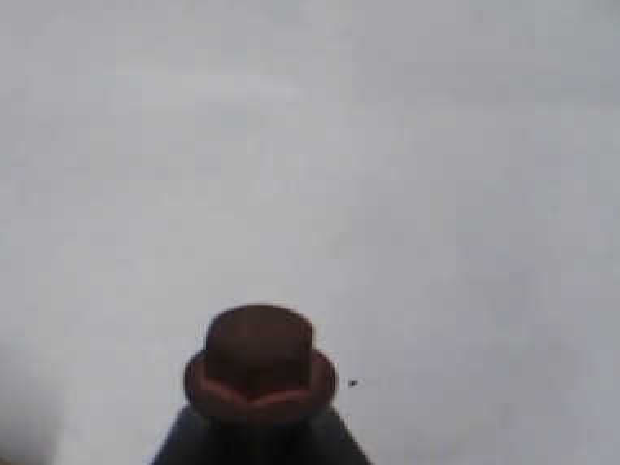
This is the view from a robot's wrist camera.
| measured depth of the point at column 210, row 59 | 16.3 inches |
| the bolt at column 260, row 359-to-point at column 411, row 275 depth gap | 10.7 inches |
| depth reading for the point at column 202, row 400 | 3.8 inches |
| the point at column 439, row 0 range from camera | 16.9 inches |
